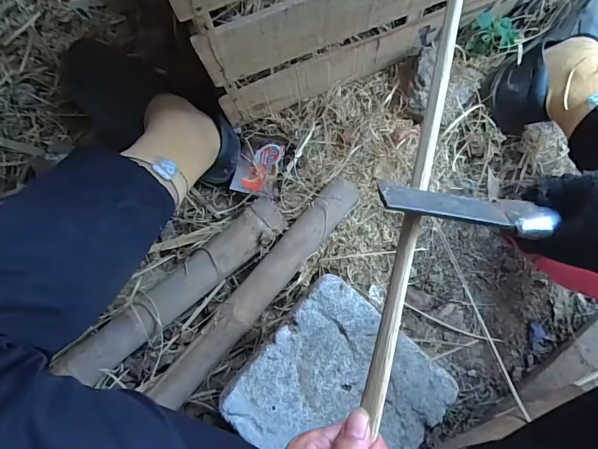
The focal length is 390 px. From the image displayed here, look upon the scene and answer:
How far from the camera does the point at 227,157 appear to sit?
0.54 metres

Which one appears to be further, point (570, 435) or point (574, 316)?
point (574, 316)

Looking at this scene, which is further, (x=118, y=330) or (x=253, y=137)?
(x=253, y=137)

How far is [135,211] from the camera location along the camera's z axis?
0.38 meters

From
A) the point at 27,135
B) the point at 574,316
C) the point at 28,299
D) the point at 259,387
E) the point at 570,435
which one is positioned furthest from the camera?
the point at 27,135

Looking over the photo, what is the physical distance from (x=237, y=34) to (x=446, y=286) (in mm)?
407

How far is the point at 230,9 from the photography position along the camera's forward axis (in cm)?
60.5

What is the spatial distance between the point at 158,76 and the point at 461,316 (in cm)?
56.3

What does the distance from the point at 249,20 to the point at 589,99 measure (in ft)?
1.27

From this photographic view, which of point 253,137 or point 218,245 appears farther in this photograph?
point 253,137

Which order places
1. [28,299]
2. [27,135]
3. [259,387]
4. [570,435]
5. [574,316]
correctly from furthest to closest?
[27,135]
[574,316]
[259,387]
[570,435]
[28,299]

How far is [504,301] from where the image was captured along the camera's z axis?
21.02 inches

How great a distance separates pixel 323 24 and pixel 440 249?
32.4 centimetres

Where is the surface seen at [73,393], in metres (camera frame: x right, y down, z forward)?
(-0.150, 0.112, 0.261)

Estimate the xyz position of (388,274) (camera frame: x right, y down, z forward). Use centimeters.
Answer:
(12.3, 6.8, 54.2)

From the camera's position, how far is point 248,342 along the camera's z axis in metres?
0.53

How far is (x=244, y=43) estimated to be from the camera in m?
0.40

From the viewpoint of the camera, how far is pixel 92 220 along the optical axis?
33.3cm

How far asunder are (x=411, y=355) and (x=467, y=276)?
167 millimetres

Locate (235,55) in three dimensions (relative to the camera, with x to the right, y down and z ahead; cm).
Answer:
(-6.6, -17.7, 41.3)

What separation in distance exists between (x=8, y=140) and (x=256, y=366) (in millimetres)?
527

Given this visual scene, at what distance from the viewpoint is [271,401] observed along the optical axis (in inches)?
16.19

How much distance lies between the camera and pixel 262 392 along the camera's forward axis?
1.352 feet
